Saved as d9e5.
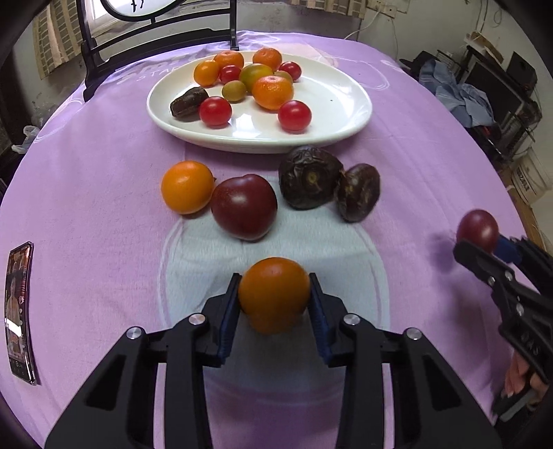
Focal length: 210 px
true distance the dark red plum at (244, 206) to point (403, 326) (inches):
5.4
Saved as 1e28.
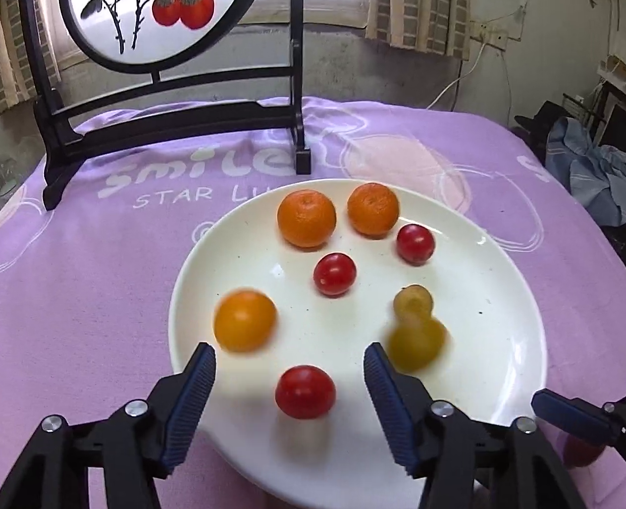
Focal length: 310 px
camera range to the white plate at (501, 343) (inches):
7.5
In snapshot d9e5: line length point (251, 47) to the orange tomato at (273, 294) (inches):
19.6
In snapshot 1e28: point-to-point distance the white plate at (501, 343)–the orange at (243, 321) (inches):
7.3
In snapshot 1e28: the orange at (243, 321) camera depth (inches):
6.6
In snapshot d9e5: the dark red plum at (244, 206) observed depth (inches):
4.6
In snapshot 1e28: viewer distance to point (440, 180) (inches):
13.0
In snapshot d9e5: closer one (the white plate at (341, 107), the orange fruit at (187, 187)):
orange fruit
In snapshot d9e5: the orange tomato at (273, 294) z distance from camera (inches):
3.8
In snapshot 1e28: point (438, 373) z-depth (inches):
7.0
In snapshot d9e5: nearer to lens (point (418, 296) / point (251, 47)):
point (418, 296)
